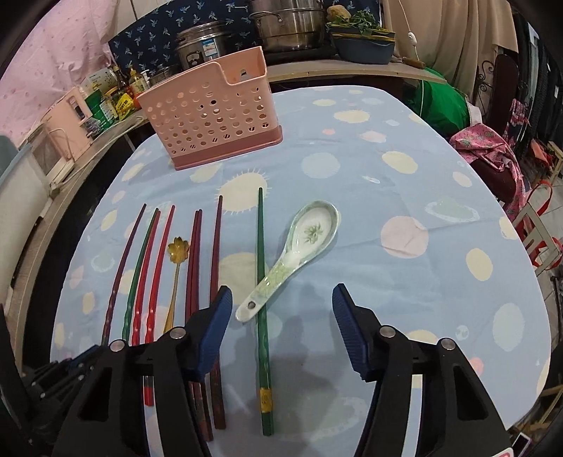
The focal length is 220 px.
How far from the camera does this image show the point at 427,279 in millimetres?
151

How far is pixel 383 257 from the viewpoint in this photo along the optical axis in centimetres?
17.1

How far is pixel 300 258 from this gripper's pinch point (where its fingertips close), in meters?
0.057

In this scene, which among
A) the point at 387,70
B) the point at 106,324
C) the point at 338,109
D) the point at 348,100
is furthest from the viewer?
the point at 387,70

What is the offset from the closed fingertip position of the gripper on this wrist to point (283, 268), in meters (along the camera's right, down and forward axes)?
(-0.001, -0.010, 0.046)

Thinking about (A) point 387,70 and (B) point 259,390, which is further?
(A) point 387,70

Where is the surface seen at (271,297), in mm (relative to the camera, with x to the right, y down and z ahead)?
(-10, 49, 172)

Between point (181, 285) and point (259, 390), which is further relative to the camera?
point (181, 285)

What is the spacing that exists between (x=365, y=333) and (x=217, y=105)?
294mm

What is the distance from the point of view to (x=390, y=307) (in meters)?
0.147

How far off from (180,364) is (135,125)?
66.6 cm

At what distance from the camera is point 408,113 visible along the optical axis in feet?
1.057

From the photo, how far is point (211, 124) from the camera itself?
0.264 metres

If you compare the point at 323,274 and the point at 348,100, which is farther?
the point at 348,100

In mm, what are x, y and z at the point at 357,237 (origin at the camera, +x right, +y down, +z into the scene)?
(66, 1, 188)

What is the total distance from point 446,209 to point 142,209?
39.8cm

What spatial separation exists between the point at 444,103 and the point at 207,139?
0.897 meters

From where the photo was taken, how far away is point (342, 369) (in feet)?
0.423

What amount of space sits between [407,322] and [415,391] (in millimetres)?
56

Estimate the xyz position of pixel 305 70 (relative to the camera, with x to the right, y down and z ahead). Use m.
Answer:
(0.064, -0.479, 0.494)

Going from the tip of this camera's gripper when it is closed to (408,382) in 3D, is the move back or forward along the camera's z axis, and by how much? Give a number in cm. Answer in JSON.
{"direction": "back", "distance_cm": 8.0}

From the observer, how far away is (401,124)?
0.293 m

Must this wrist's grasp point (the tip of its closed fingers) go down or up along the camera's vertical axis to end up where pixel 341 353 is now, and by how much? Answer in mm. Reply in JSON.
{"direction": "down", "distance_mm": 47}

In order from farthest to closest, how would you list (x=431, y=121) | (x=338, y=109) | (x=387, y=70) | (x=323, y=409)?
1. (x=431, y=121)
2. (x=387, y=70)
3. (x=338, y=109)
4. (x=323, y=409)

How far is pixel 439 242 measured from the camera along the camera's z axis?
166 mm

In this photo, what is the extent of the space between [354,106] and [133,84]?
3.442ft

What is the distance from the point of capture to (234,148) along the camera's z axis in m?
0.301
